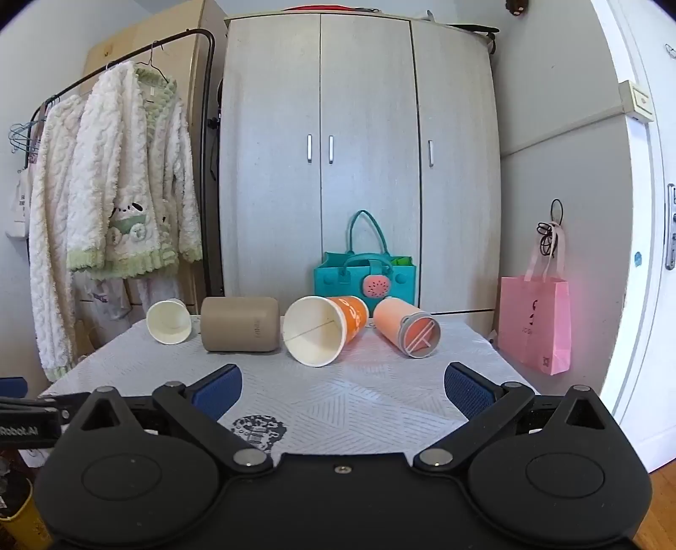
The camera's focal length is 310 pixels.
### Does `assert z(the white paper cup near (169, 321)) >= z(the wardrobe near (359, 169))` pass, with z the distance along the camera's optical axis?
No.

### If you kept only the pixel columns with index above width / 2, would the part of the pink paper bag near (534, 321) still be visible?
Yes.

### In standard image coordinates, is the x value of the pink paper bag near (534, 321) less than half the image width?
No.

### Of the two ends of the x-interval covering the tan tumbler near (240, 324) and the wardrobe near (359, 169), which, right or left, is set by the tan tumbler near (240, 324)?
Left.

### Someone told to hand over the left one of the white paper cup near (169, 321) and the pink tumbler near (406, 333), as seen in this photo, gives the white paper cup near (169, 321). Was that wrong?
No.

